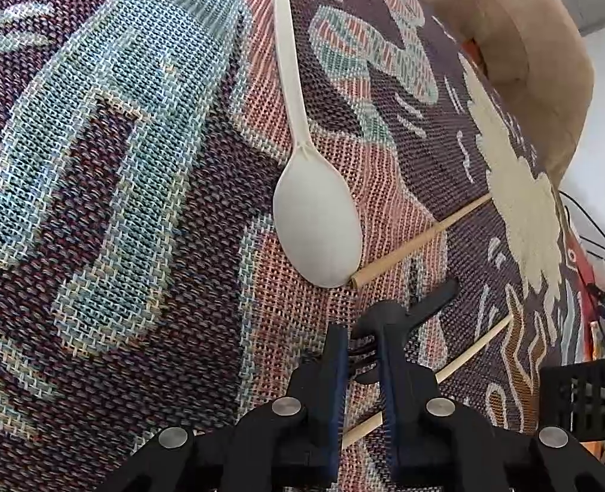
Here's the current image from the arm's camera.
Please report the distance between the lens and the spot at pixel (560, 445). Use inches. ~2.1 in
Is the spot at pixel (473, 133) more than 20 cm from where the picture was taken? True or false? true
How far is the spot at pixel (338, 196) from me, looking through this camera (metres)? ~0.148 m
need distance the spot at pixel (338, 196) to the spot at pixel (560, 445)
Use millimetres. ~119 mm
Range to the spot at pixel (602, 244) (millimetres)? ~794 mm
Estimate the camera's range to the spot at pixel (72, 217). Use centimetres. ~8.9 cm
